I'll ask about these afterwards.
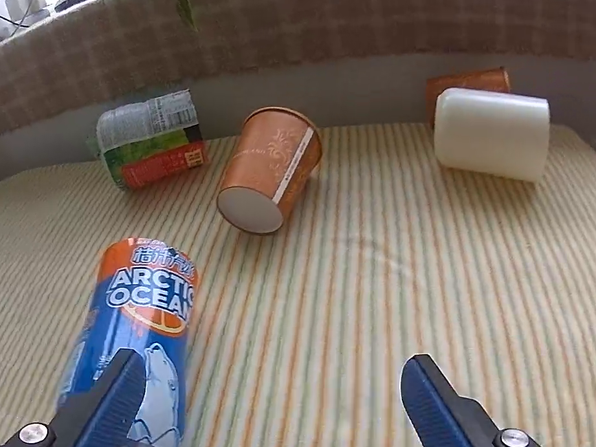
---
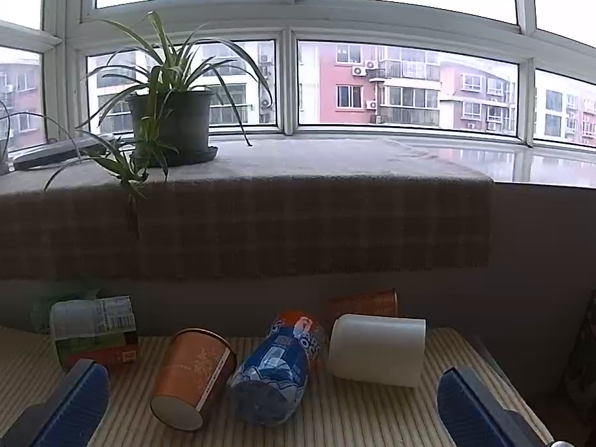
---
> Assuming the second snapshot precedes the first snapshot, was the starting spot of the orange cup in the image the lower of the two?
yes
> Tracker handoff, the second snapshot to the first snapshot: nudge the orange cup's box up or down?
up
